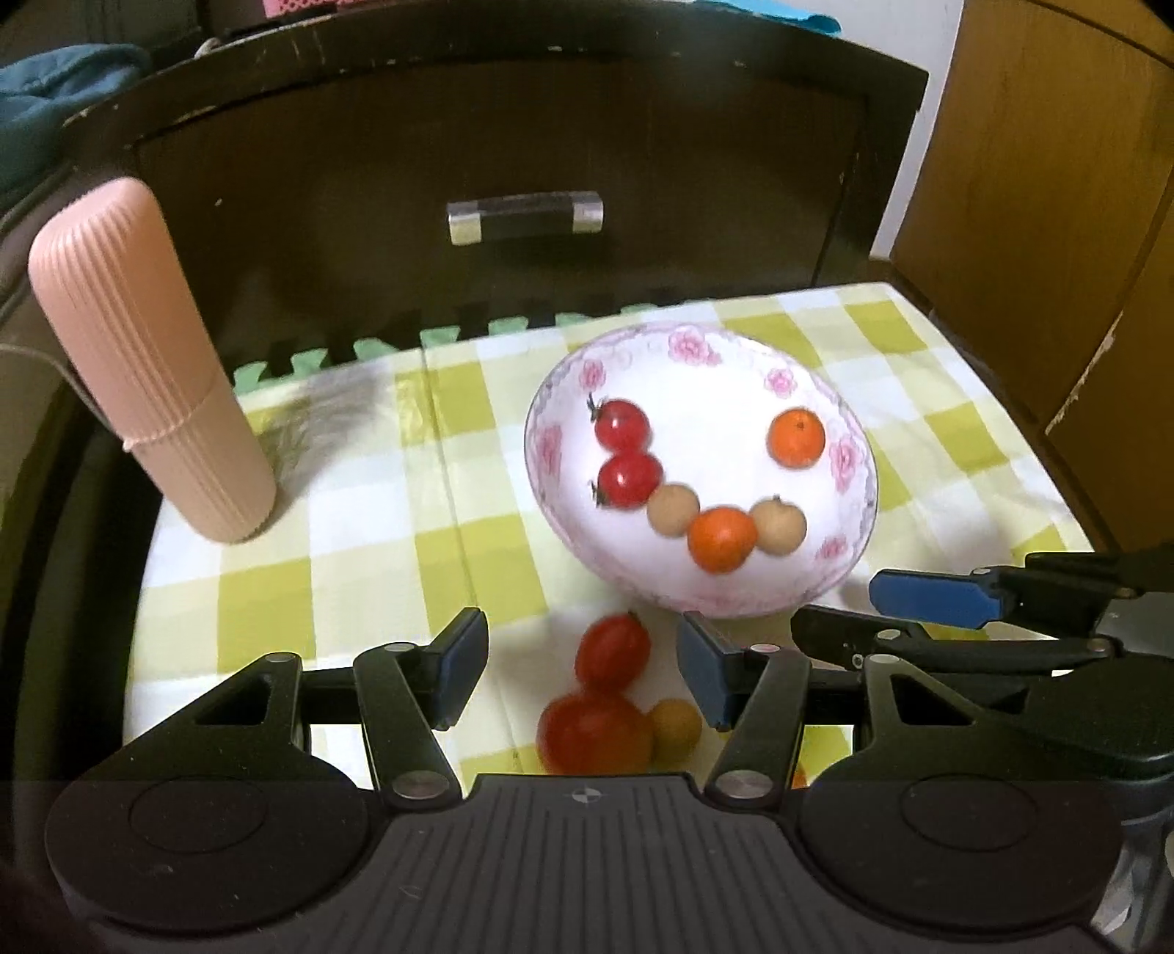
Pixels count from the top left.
Picture-wise, does getting the peach ribbed roll at column 165, row 359 to the brown round fruit at column 674, row 505 require moving it down or up?
a. down b. up
a. down
Which vertical direction in the frame gets the white flowered plate at column 711, row 389 over to the dark red tomato at column 613, row 650?
a. up b. down
b. down
Does the brown round fruit at column 674, row 505 come in narrower than 2 inches?
a. Yes b. No
a. Yes
Moving the brown round fruit at column 674, row 505 toward the peach ribbed roll at column 165, row 359: is that a move to the left or to the right in this view?
a. right b. left
b. left
